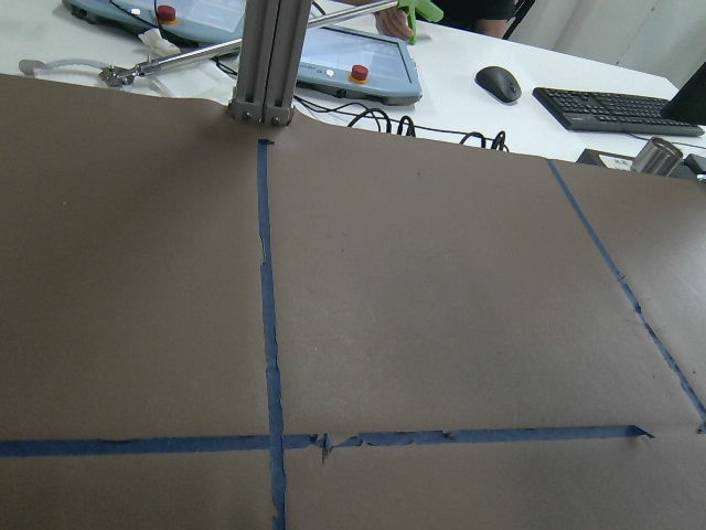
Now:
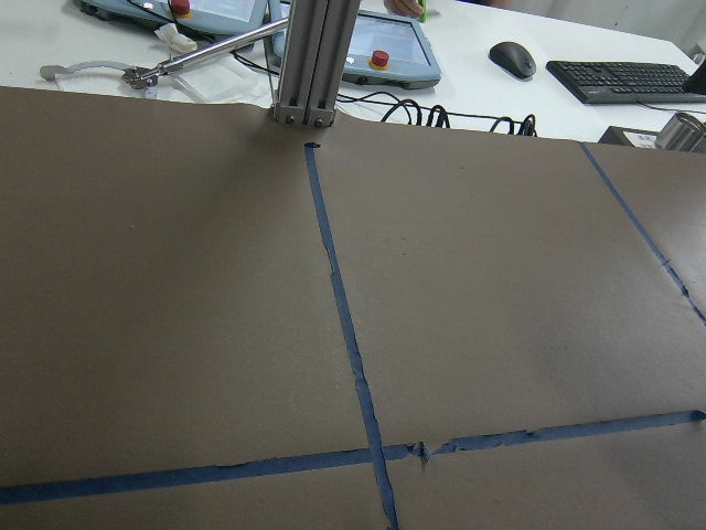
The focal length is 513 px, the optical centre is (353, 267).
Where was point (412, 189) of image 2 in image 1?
[362, 190]
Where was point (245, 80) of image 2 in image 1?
[221, 85]
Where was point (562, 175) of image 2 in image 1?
[523, 188]
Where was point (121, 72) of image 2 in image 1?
[99, 70]
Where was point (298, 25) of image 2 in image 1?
[251, 26]
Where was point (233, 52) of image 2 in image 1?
[215, 59]
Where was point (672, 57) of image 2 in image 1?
[664, 92]
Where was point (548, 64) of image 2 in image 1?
[535, 90]
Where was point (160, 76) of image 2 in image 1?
[137, 76]
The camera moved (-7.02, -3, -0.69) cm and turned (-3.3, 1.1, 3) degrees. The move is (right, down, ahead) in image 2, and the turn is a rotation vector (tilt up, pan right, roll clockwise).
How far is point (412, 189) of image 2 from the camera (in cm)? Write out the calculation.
Same point in image 1: (362, 190)
Lens distortion: small
With the camera's turn undone = (362, 190) rotated by (3.3, -1.1, -3) degrees = (347, 159)
Disparity in x = 347 - 412 = -65 px
Pixels from centre = 347 - 353 = -6 px
Depth = (focal length * move right - pixels from centre * move ahead) / disparity = (513 * (-7.02) - (-6) * (-0.69)) / (-65) = (-3601.26 - 4.14) / (-65) = -3605.4 / (-65) = 55.5 cm
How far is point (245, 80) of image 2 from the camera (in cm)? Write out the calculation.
Same point in image 1: (221, 85)
Lens distortion: small
With the camera's turn undone = (221, 85) rotated by (3.3, -1.1, -3) degrees = (197, 58)
Disparity in x = 197 - 245 = -48 px
Pixels from centre = 197 - 353 = -156 px
Depth = (focal length * move right - pixels from centre * move ahead) / disparity = (513 * (-7.02) - (-156) * (-0.69)) / (-48) = (-3601.26 - 107.64) / (-48) = -3708.9 / (-48) = 77.3 cm
